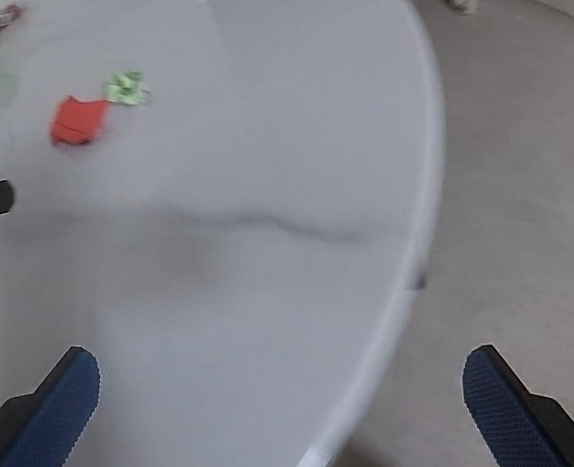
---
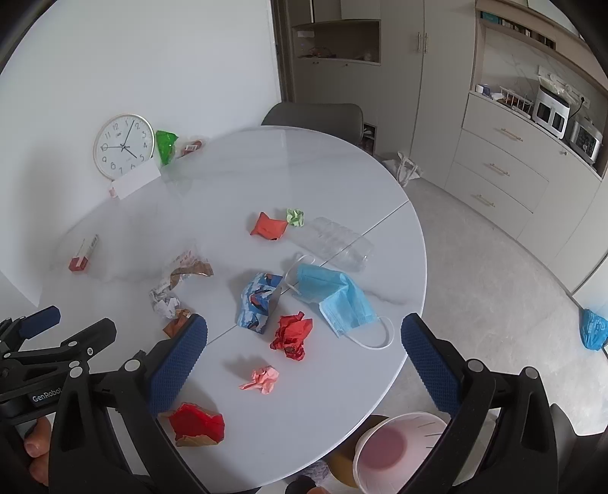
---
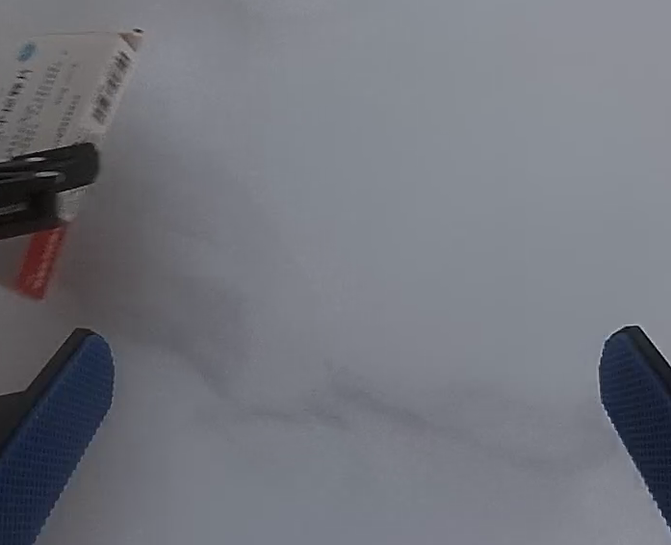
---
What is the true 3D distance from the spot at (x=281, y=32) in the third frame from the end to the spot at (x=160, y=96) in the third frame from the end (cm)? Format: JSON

{"estimate_cm": 13.4}

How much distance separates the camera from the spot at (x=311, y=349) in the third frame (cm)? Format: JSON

{"estimate_cm": 26.0}

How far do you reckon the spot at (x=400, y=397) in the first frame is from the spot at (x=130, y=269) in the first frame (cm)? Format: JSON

{"estimate_cm": 77.5}

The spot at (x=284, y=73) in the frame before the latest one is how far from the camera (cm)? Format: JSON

{"estimate_cm": 219.9}

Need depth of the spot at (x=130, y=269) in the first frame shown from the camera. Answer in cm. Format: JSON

{"estimate_cm": 29.6}

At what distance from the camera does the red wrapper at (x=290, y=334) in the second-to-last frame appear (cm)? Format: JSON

{"estimate_cm": 30.4}

